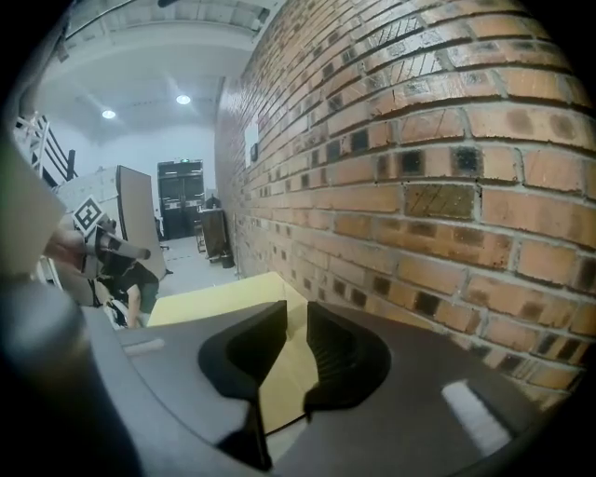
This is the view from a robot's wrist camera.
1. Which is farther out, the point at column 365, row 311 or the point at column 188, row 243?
point at column 188, row 243
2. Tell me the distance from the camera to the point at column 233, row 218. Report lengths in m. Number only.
1.76
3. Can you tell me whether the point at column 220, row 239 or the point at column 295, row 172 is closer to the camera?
point at column 295, row 172
